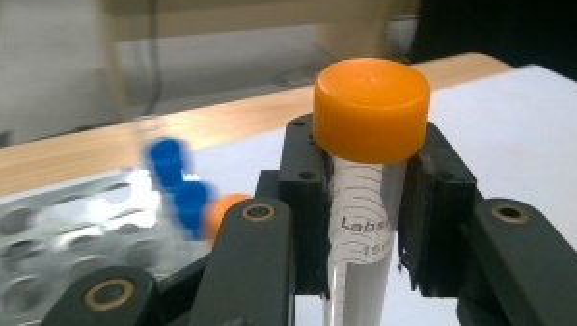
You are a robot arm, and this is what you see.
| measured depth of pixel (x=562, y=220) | 34.1 centimeters. |
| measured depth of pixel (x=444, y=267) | 8.5 centimeters. |
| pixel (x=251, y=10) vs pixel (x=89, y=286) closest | Pixel (x=89, y=286). |
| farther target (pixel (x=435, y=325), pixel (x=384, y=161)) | Pixel (x=435, y=325). |
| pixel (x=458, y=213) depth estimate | 8.1 centimeters. |
